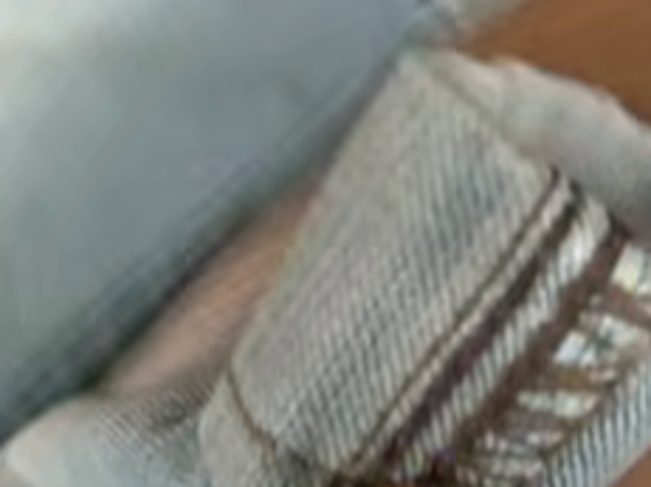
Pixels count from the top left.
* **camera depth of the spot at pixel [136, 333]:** 274 mm
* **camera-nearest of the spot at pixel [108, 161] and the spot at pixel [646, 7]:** the spot at pixel [646, 7]
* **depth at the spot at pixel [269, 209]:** 260 mm
